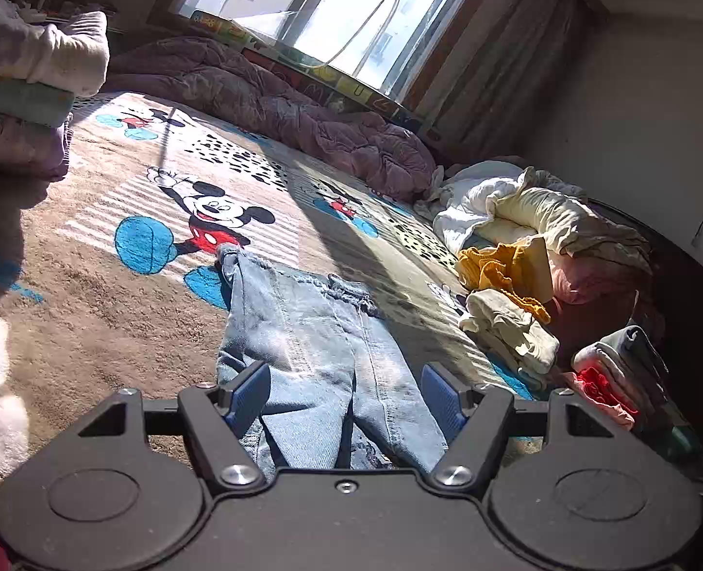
Operator: how much farther is pixel column 283, row 156 compared to pixel column 159, row 234
(in cm)
Robot: Taking pixel column 159, row 234 as the reference, pixel column 283, row 156 is farther away by 79.3 cm.
Operator: Estimate the true distance between pixel column 137, row 24 and pixel column 650, row 256. (in cm)
Robot: Pixel column 137, row 24 and pixel column 650, row 256 sit about 246.1 cm from each other.
Operator: Which is nearest the camera out of pixel column 137, row 24 and pixel column 552, row 143?
Robot: Of pixel column 137, row 24 and pixel column 552, row 143, nearest the camera position is pixel column 137, row 24.
Operator: Can you tell how far pixel column 511, row 288 is from the camera? (in cm)
Robot: The distance from the camera to pixel column 511, row 288 is 73.6 cm.
Operator: Which is the more faraway one, pixel column 650, row 256 or pixel column 142, row 25?
Robot: Of pixel column 650, row 256 and pixel column 142, row 25, the camera is farther from pixel column 142, row 25.
Operator: I'd like to know the distance between pixel column 142, row 25 and pixel column 159, row 234. (in cm)
Robot: Straight-line distance, pixel column 142, row 25 to pixel column 159, row 234: 172.9 cm.
